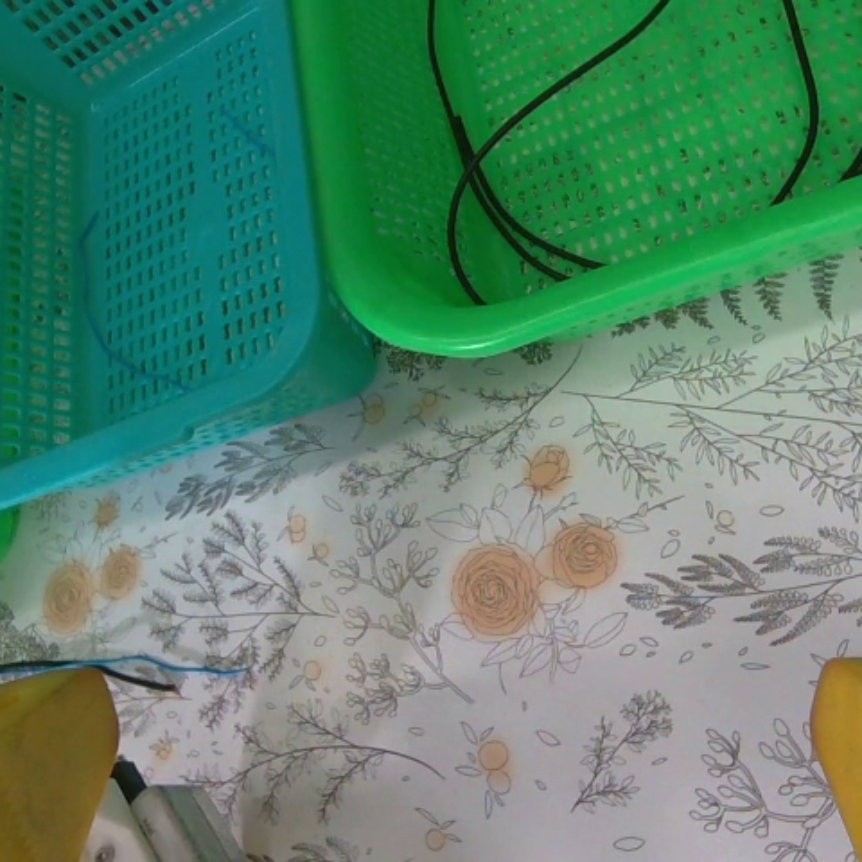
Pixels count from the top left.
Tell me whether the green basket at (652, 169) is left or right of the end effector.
right

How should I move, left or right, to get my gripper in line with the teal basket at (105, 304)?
left

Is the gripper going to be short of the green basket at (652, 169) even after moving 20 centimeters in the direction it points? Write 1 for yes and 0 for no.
1

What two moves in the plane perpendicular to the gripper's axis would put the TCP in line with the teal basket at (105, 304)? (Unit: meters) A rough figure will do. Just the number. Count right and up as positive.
[-0.22, -0.04]

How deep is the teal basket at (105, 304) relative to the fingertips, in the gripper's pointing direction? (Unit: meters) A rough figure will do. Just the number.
0.36

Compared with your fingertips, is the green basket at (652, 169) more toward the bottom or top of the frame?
top

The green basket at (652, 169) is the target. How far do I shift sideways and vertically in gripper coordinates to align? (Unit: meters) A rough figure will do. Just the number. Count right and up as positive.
[0.09, 0.05]

